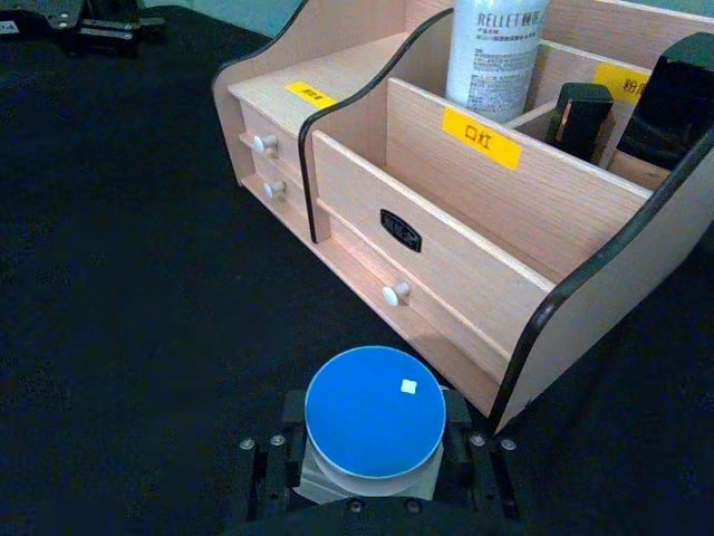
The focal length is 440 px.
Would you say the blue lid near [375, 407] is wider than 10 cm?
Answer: no
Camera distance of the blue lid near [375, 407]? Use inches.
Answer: roughly 5.7 in
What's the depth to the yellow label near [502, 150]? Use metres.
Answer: roughly 0.216 m
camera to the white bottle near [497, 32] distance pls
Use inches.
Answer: roughly 8.1 in
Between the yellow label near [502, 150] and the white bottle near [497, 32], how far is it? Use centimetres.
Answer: roughly 5.4 cm
